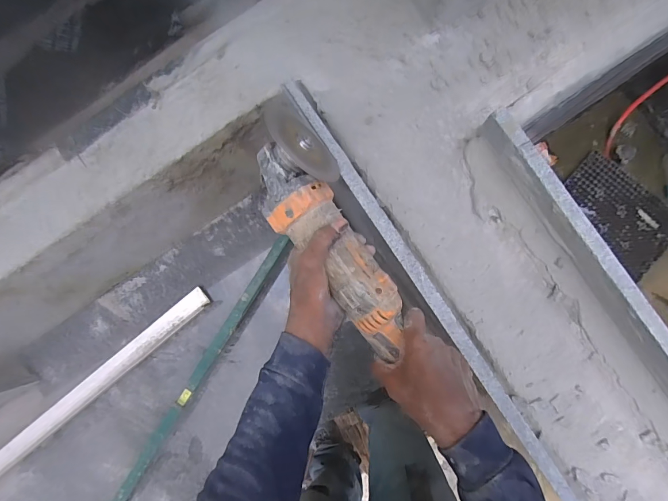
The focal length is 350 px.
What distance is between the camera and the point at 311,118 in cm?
44.1

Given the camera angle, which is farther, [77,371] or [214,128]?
[77,371]

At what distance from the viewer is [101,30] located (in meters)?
1.363

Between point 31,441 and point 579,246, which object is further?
point 31,441

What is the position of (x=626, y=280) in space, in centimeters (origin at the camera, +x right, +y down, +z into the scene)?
(33.6, 3.4, 40.7)

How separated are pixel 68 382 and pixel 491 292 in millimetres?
897

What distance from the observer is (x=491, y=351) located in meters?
0.476

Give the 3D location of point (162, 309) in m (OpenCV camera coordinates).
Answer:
(-0.379, 0.131, 0.785)

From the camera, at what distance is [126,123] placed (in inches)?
20.41

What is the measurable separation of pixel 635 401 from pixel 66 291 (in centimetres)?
93.6

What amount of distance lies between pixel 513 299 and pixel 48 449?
1035 millimetres

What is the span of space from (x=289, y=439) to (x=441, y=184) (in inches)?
14.33

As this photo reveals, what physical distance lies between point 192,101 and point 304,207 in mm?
275

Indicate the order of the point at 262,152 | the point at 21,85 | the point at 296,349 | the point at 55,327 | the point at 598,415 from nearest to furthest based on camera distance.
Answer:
the point at 296,349 → the point at 262,152 → the point at 598,415 → the point at 55,327 → the point at 21,85

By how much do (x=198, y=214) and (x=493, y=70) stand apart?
578 millimetres

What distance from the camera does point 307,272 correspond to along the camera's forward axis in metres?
0.367

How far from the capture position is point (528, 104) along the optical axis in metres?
0.492

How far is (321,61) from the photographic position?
1.668 feet

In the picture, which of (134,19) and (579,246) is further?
(134,19)

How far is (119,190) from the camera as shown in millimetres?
511

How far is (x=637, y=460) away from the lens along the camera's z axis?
45.3cm

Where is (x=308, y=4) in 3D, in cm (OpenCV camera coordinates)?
(-3.5, -34.9, 50.2)

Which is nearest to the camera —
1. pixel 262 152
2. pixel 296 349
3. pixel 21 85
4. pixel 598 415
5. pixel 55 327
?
pixel 296 349
